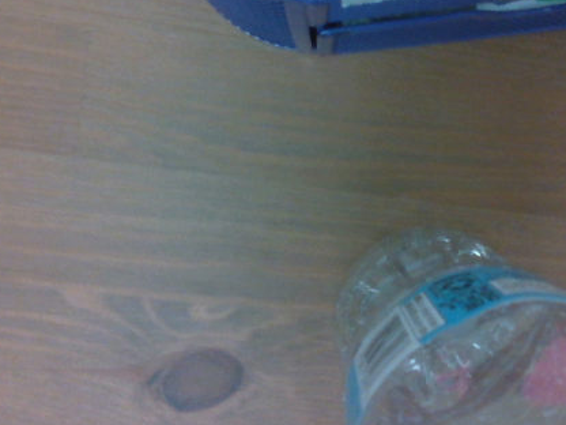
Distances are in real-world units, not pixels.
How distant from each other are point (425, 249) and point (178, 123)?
9.3 cm

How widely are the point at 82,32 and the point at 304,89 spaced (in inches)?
3.01

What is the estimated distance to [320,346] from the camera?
0.284 m

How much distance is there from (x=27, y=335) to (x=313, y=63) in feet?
0.438

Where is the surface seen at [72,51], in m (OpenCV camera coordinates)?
(-0.070, -0.054, 0.277)

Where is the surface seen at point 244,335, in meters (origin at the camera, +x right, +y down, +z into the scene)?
(-0.013, 0.042, 0.284)

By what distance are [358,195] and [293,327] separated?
0.050m

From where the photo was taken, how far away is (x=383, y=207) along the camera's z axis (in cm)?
27.9

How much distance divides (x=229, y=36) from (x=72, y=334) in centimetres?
11.4

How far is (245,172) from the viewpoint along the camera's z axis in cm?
27.9

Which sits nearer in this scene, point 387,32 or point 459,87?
point 387,32

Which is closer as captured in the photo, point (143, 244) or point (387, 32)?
point (387, 32)

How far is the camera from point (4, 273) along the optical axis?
28.5 cm

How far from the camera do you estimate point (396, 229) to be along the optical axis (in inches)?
11.01

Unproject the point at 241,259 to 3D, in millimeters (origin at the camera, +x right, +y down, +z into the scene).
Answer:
(-14, 16, 282)

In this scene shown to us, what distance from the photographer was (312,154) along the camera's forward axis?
27.8 centimetres

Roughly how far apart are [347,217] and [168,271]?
0.209ft

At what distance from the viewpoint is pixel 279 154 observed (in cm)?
27.9

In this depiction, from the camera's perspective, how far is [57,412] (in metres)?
0.289

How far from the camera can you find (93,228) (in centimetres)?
28.3
